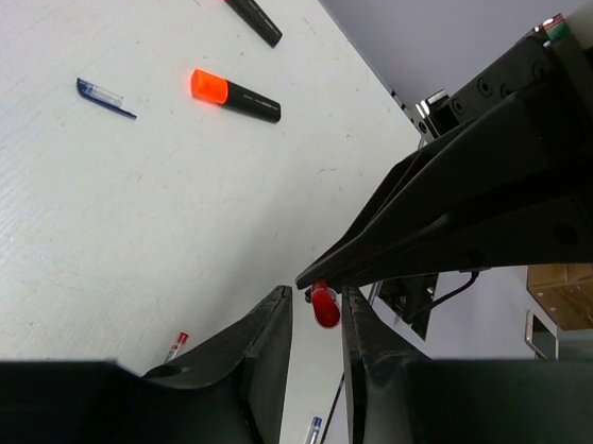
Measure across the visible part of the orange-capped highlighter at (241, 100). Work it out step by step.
True span ≈ 10.6 cm
Endpoints: (192, 81), (281, 116)
Span in pixels = sqrt((281 - 192)^2 + (116 - 81)^2) = 96 px
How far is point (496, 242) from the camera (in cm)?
13.3
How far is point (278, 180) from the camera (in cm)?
47.4
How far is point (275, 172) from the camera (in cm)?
47.3
